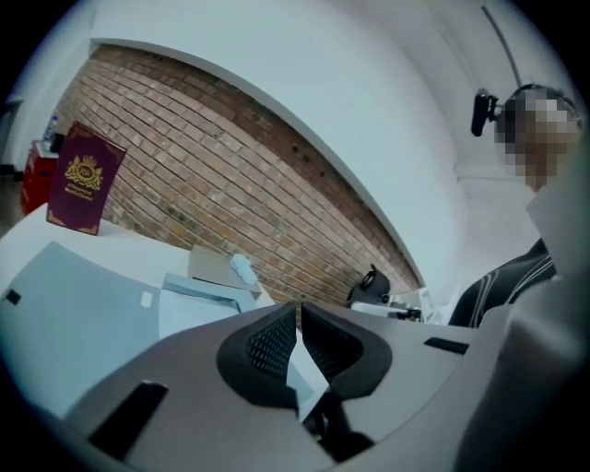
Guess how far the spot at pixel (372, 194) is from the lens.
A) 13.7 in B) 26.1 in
B
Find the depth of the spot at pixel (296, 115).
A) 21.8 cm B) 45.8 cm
B
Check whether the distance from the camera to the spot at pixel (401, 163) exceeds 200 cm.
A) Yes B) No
B
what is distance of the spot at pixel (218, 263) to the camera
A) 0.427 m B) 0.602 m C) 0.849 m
A
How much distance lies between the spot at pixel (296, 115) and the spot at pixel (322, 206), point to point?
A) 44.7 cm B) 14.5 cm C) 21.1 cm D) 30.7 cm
A
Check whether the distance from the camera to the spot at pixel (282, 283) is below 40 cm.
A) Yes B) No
B
